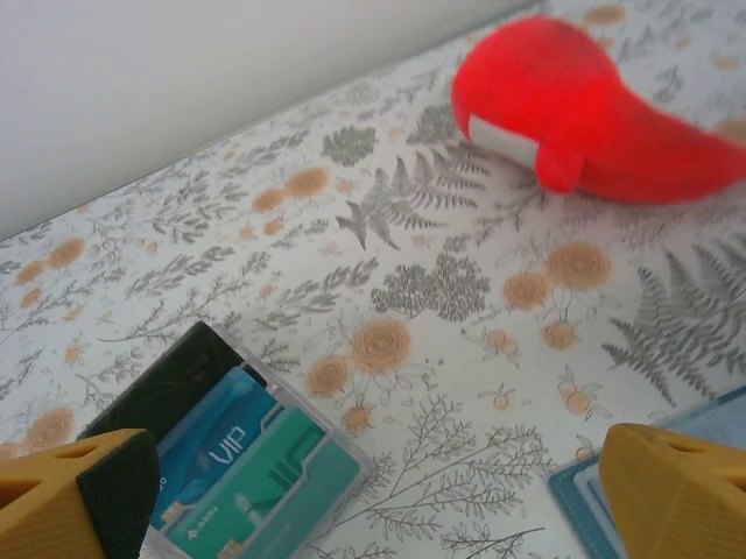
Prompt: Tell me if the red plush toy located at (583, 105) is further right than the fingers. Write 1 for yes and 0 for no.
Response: 1

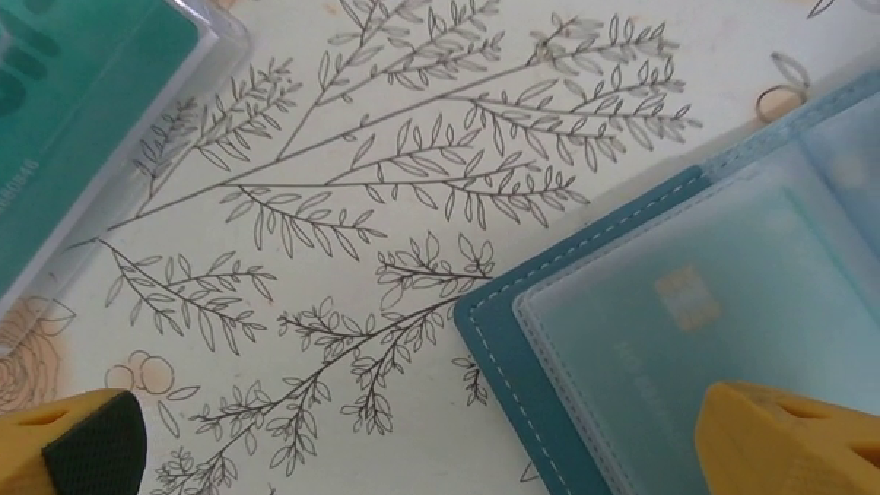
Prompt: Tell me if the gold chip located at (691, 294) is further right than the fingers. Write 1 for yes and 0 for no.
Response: 1

